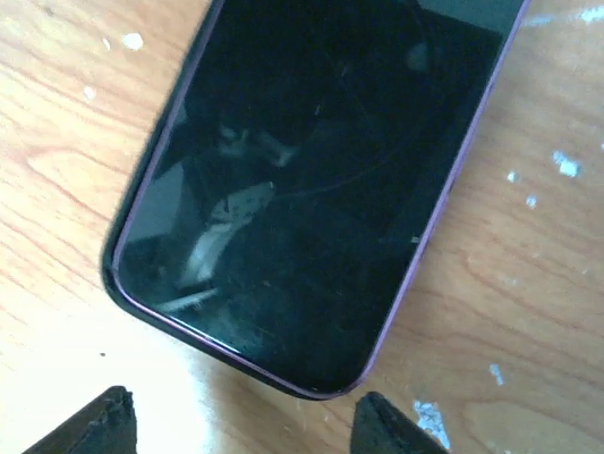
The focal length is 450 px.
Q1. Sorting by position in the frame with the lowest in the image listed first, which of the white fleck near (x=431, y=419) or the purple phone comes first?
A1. The white fleck

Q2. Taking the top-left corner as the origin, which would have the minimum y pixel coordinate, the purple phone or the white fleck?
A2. The purple phone

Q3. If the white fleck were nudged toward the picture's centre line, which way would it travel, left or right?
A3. Left

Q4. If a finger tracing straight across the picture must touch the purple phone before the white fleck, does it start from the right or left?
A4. Left

